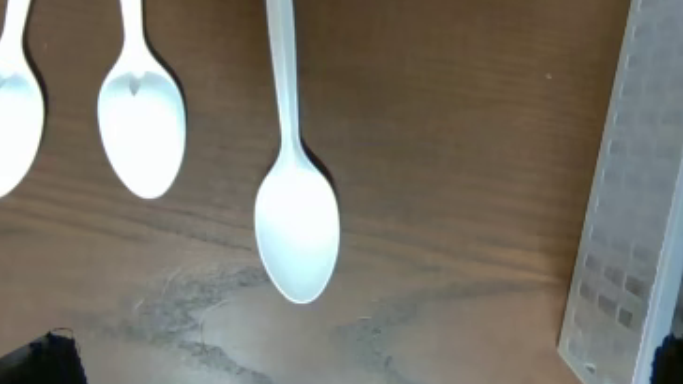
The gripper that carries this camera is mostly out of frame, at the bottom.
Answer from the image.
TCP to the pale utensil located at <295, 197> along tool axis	171 millimetres.
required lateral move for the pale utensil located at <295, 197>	Left.
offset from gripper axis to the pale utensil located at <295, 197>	Left by 30 millimetres, then down by 68 millimetres.
